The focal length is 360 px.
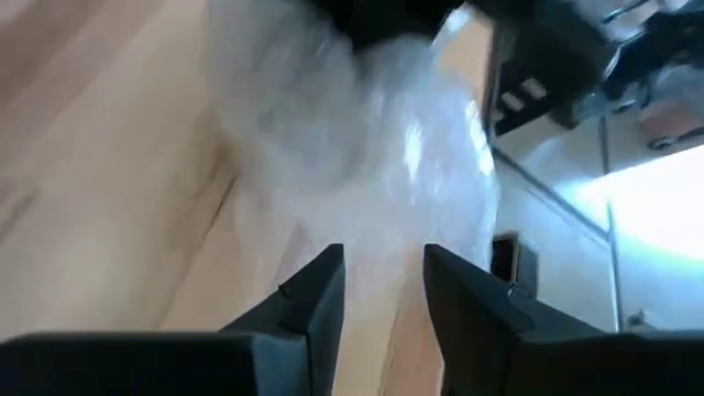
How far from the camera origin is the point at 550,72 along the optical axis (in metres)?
0.56

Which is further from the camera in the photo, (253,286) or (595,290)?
(595,290)

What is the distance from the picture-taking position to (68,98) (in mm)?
180

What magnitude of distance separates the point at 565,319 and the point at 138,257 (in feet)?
0.60

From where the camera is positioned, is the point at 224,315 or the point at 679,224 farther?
the point at 679,224

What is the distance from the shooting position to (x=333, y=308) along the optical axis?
8.0cm

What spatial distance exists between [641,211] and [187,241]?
3.01 metres

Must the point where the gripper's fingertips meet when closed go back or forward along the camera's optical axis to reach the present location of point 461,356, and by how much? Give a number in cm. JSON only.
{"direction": "back", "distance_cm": 3.1}

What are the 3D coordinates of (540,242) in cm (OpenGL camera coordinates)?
(89.3, -19.9, -170.4)

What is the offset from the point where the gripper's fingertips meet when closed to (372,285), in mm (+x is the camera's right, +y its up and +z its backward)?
(2, -38, -132)

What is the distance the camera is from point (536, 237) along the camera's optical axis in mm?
1696

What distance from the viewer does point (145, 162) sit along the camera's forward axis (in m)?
0.19

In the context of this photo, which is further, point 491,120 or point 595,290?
point 595,290

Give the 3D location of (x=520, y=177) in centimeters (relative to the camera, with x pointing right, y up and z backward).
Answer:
(83.5, 11.8, -178.7)

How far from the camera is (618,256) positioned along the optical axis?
2.05 metres

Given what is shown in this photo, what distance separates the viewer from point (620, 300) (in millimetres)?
1917

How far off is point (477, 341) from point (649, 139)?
3.56 meters

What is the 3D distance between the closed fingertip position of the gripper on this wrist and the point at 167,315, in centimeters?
12.7

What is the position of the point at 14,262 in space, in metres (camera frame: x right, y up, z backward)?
(-0.146, -0.026, -0.151)

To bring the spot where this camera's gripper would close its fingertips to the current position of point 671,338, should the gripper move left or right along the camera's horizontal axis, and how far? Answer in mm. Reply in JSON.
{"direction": "right", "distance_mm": 22}

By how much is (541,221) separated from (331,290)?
192.3cm

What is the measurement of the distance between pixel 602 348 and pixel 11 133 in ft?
0.75

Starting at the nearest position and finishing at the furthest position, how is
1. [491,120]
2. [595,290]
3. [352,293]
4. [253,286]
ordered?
[253,286], [352,293], [491,120], [595,290]

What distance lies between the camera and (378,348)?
0.753 feet

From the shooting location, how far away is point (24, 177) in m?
0.16

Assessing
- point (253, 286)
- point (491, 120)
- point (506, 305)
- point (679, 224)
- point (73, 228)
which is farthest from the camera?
point (679, 224)

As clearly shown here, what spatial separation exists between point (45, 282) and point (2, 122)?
0.08 m
